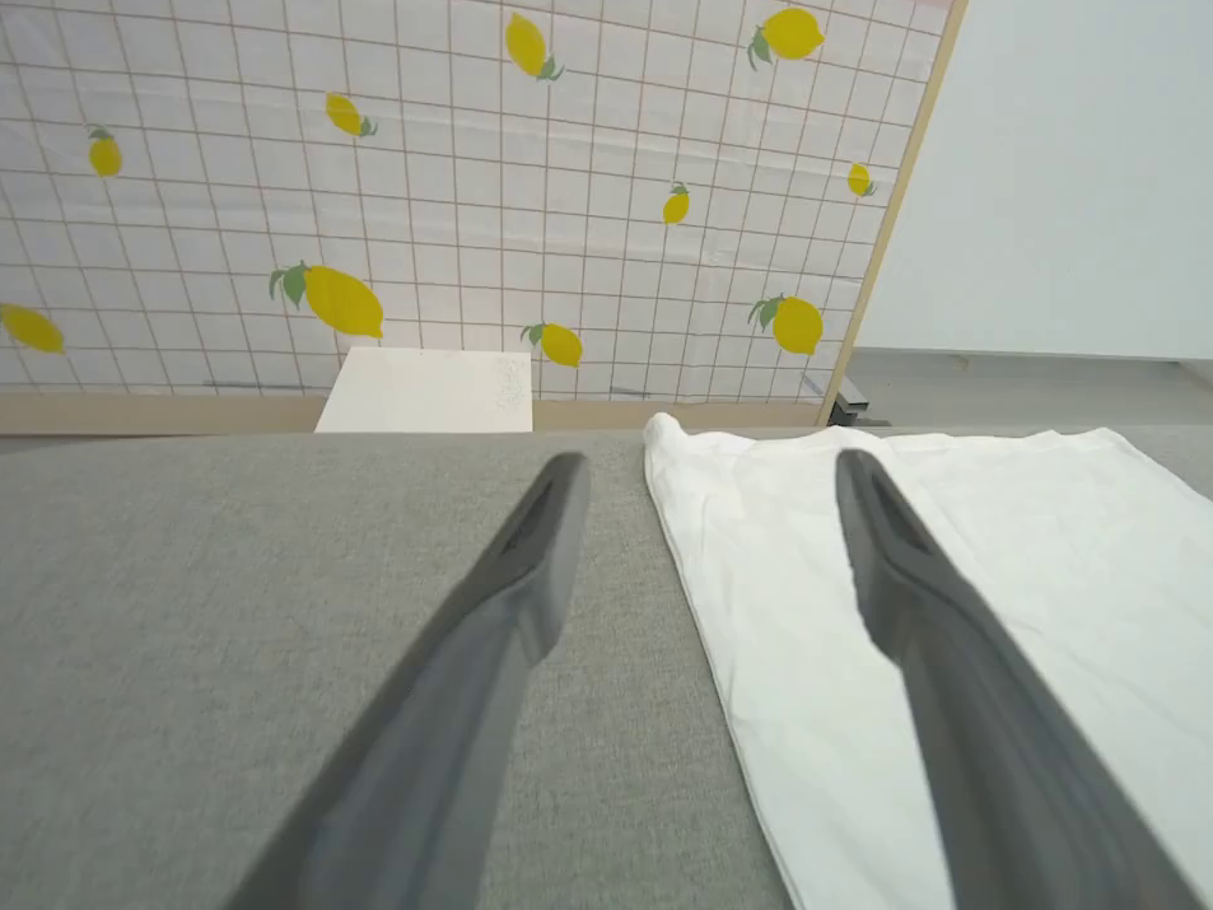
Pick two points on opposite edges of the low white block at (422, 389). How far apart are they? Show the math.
Real size ≈ 22.5 cm
Edges: (333, 388), (531, 391)
Size in the image = √((531 − 333)² + (391 − 388)²) = 198 px
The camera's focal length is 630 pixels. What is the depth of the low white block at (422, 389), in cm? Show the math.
Depth = focal length × real size / size in the image = 630 × 22.5 / 198 = 71.6 cm
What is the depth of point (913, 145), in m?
0.791
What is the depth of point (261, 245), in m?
0.693
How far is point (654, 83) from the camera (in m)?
0.687
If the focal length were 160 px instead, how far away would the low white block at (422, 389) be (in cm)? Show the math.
Depth = focal length × real size / size in the image = 160 × 22.5 / 198 = 18.2 cm
